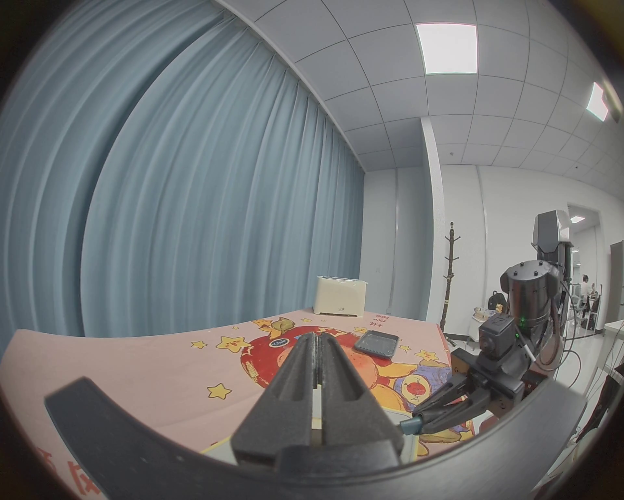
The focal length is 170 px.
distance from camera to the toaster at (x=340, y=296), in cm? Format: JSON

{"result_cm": 71.4}

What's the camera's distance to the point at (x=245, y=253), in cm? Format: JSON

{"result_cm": 104.1}

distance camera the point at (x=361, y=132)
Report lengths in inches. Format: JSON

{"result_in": 82.3}

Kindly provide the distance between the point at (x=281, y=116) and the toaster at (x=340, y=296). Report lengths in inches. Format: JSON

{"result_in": 57.5}

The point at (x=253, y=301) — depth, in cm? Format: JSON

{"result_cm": 111.0}

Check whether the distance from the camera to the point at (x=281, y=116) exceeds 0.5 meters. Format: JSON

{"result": true}

